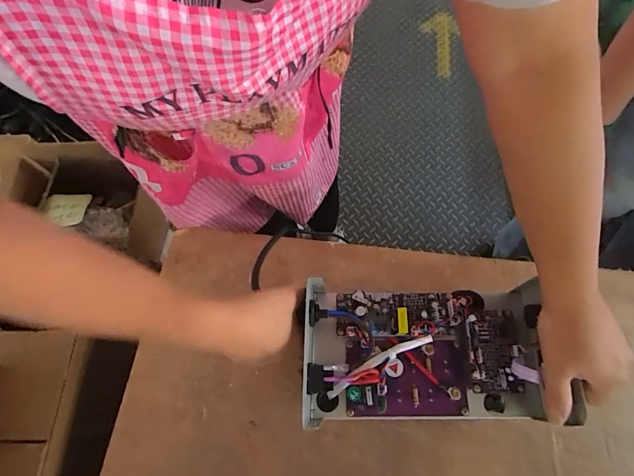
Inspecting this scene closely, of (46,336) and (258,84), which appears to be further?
(46,336)

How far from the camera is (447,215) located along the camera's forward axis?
49.17 inches

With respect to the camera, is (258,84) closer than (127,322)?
Yes

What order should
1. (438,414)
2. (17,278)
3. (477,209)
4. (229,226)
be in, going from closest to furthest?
(17,278) < (438,414) < (229,226) < (477,209)

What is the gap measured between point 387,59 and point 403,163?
1.534 feet

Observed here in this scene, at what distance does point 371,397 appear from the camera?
394mm

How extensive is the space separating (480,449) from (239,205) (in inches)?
22.54

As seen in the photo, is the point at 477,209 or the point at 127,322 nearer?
the point at 127,322

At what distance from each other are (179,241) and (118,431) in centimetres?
30.5

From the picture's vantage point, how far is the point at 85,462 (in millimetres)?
789

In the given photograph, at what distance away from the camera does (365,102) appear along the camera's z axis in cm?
141.9

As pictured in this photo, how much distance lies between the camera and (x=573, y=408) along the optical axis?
0.330 m

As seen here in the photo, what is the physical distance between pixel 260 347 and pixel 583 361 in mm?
305

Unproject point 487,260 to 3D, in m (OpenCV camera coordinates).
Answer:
(0.300, 0.040, 0.606)

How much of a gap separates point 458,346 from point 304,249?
12.27 inches

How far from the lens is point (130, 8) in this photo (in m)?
0.169

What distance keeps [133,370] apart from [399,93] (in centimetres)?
131.9

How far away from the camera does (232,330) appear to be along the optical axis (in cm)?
34.0

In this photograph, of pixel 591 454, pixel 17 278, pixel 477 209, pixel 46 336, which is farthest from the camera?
pixel 477 209

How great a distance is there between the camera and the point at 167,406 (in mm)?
556

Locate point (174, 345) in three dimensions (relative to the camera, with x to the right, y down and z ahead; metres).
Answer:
(-0.218, 0.166, 0.576)

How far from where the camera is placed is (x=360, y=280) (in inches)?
23.94

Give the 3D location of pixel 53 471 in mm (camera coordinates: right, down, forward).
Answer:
(-382, 342, 561)
